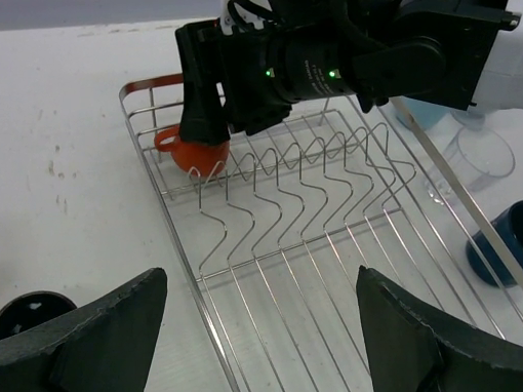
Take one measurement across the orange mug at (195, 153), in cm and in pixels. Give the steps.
Actual size: about 8.0 cm
Opposite edges: (154, 140), (225, 164)
Apparent size = sqrt((225 - 154)^2 + (164 - 140)^2) = 75 px
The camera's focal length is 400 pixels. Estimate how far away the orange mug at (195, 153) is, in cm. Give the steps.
Distance from the camera = focal length * actual size / apparent size = 400 * 8.0 / 75 = 42.7 cm
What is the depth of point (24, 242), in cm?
40.0
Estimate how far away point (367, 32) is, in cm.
25.4
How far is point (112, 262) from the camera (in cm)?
41.4
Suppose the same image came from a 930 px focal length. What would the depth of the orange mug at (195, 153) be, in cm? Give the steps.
Distance from the camera = focal length * actual size / apparent size = 930 * 8.0 / 75 = 99.2 cm
